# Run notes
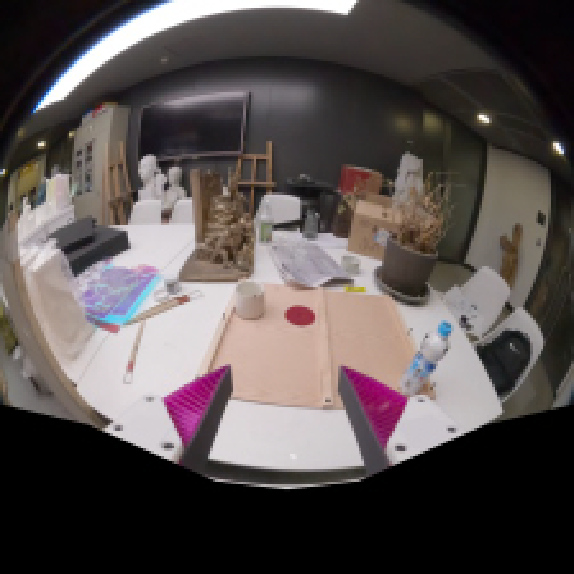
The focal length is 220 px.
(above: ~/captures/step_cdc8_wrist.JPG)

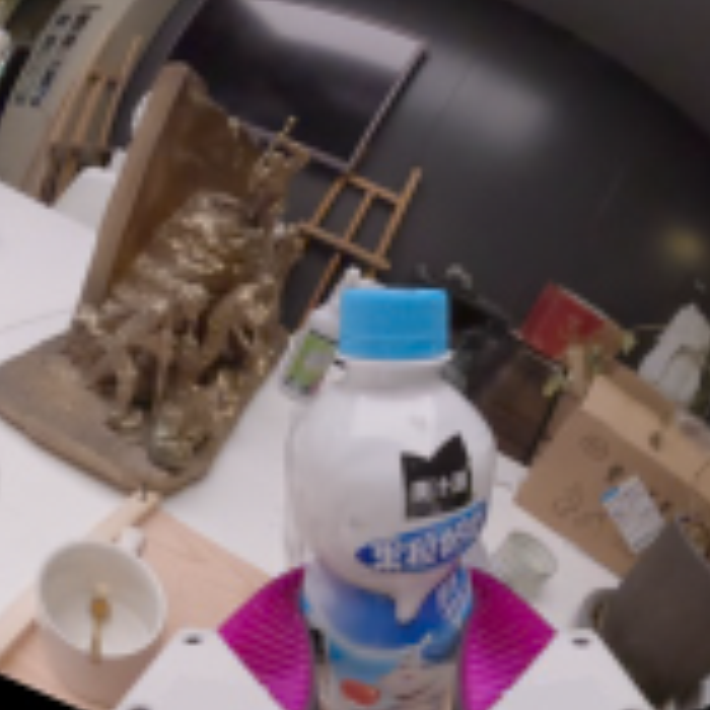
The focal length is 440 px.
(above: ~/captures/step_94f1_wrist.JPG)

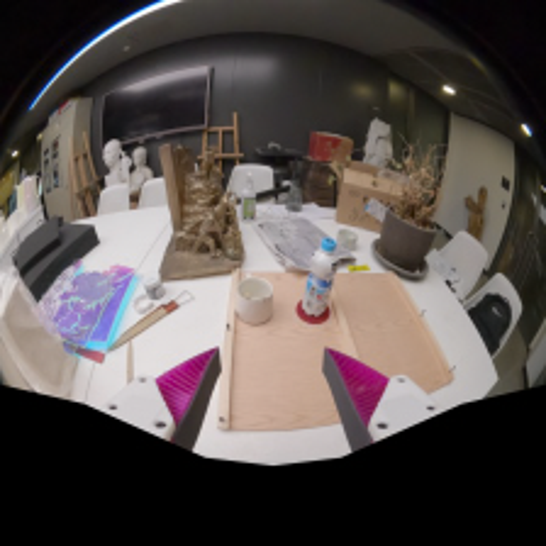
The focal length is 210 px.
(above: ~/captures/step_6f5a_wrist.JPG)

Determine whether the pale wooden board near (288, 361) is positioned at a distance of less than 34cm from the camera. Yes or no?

No.

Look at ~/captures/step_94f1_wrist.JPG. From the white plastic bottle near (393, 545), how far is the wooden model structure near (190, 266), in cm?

48.6cm.

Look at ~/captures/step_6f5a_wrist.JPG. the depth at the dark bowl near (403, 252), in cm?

66.9cm.

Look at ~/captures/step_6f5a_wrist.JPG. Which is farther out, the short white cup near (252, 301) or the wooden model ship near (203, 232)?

The wooden model ship.

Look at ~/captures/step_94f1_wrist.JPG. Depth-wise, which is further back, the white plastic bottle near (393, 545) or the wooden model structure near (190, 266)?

The wooden model structure.

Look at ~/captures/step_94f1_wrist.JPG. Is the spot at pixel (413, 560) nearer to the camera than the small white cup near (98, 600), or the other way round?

The spot at pixel (413, 560).

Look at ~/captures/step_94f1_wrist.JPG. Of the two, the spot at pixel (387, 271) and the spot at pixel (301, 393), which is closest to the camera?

The spot at pixel (301, 393).

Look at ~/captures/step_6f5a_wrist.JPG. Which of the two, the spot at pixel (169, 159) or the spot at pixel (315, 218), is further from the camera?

The spot at pixel (315, 218).

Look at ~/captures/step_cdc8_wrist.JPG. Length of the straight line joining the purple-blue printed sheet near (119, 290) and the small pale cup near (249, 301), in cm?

48.8cm.

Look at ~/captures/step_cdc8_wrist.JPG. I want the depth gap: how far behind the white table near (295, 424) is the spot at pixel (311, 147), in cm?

190.1cm.

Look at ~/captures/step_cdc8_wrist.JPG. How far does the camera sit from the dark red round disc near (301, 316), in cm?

66.9cm.

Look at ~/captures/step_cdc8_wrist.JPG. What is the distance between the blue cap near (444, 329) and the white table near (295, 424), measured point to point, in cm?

34.7cm.

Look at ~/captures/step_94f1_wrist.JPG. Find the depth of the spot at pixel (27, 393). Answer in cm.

36.8cm.

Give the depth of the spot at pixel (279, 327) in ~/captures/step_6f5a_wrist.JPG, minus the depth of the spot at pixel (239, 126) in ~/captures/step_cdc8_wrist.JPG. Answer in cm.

-155.3cm.

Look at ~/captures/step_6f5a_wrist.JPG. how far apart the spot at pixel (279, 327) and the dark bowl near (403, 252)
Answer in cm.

52.9cm.

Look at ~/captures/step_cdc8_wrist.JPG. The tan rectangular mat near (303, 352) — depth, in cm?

54.9cm.

